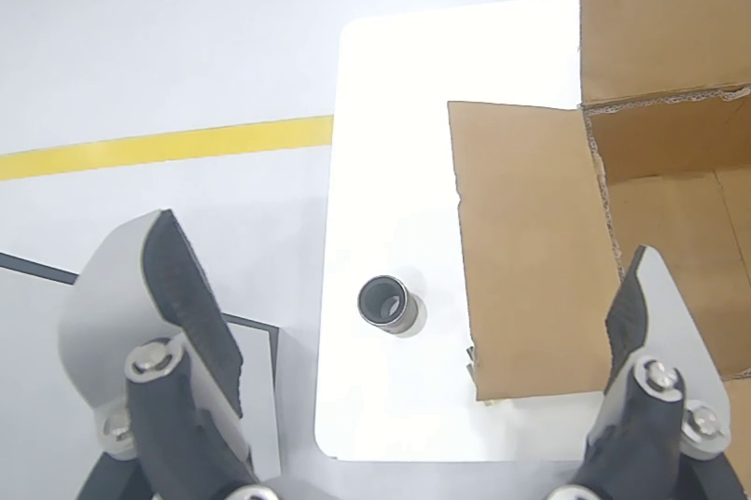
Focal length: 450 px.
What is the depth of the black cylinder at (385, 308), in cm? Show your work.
Physical size ~ 4.7 cm
Edge pixels: (371, 323), (406, 288)
Size in pixels = sqrt((406 - 371)**2 + (323 - 288)**2) = 49 px
Depth = focal length * physical size / size in pixels = 450 * 4.7 / 49 = 43.2 cm
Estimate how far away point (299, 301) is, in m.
1.160
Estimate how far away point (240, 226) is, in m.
1.248
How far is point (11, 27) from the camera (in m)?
1.640
